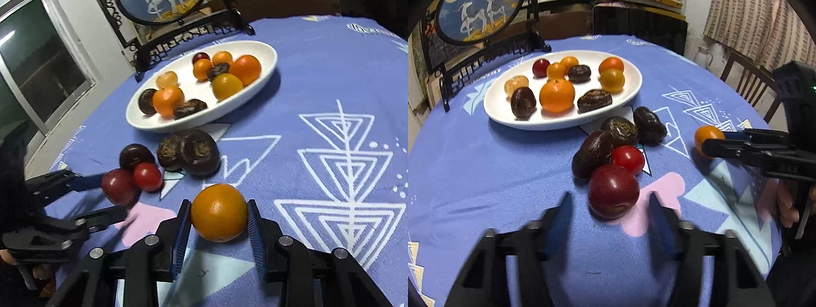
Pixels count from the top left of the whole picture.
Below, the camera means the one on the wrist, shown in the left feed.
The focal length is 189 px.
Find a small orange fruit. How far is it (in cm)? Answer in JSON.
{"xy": [218, 212], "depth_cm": 10.7}
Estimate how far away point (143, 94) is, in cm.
26.4
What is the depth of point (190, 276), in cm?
11.4
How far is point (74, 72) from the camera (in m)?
1.016
